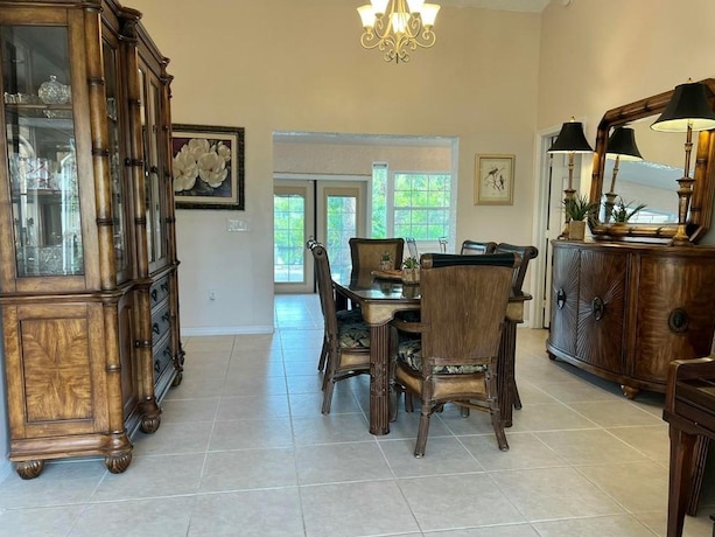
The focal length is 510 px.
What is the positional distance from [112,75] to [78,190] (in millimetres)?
665

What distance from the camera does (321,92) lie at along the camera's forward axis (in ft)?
16.5

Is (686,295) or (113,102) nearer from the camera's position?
(113,102)

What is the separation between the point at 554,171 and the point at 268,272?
3.19 meters

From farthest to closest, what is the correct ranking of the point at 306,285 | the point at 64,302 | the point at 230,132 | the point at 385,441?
the point at 306,285
the point at 230,132
the point at 385,441
the point at 64,302

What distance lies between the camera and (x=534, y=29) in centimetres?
530

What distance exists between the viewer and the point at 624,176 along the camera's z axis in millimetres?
4031

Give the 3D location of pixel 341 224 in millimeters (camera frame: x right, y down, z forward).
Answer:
(-261, -700, 8101)

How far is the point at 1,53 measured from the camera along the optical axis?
2124 mm

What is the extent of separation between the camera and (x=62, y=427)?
2.30 m

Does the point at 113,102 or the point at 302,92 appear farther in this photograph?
the point at 302,92

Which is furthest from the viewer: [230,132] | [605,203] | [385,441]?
[230,132]

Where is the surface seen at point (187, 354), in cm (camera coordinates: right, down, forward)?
(-149, 75, 442)

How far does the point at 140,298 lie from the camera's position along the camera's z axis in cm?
269

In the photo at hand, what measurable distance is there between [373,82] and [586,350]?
10.5ft

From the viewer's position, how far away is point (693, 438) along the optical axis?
170 centimetres

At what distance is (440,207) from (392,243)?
4.07 m

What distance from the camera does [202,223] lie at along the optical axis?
501 cm

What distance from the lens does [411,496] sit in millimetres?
2190

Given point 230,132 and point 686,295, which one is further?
point 230,132

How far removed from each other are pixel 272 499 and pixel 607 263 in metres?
2.71

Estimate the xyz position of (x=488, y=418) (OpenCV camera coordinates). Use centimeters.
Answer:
(80, 92, 309)

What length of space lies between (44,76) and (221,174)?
273 centimetres
